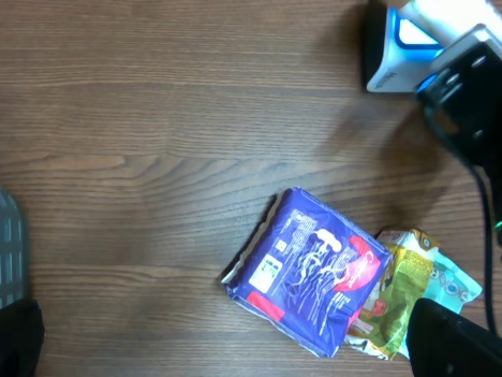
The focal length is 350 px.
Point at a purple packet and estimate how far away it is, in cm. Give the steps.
Pixel: (301, 277)
Edges: (273, 324), (344, 217)
Size in the image = sqrt((344 - 273)**2 + (324 - 217)**2) = 128 px
Real size ~ 12.6 cm
Depth = focal length * real size / size in the image = 350 * 12.6 / 128 = 34.5 cm
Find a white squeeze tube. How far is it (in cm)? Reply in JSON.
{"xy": [447, 17], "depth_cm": 24.1}
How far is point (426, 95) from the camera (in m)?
0.258
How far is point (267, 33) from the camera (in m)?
0.431
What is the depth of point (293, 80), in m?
0.426
